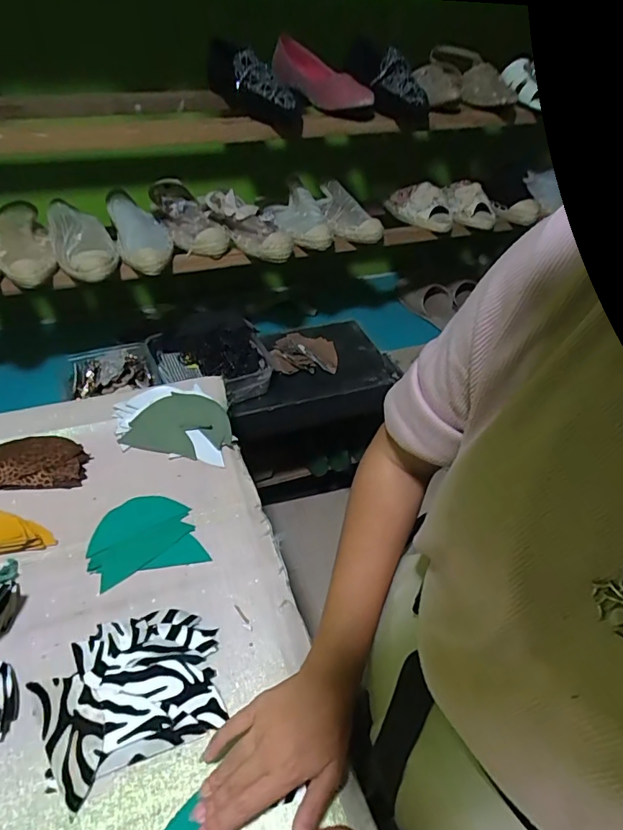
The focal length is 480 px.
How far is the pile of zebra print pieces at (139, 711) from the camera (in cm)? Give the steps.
Edges: (44, 748), (217, 641)
True size ≈ 18.4 cm
Size in the image = √((217 − 44)² + (748 − 641)²) = 203 px
Depth = focal length × true size / size in the image = 480 × 18.4 / 203 = 43.5 cm
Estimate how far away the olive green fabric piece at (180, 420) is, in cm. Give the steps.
Edges: (115, 412), (232, 435)
True size ≈ 16.6 cm
Size in the image = √((232 − 115)² + (435 − 412)²) = 119 px
Depth = focal length × true size / size in the image = 480 × 16.6 / 119 = 67.0 cm
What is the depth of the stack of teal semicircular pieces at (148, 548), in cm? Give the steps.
Edges: (86, 558), (194, 526)
True size ≈ 13.1 cm
Size in the image = √((194 − 86)² + (558 − 526)²) = 113 px
Depth = focal length × true size / size in the image = 480 × 13.1 / 113 = 55.6 cm
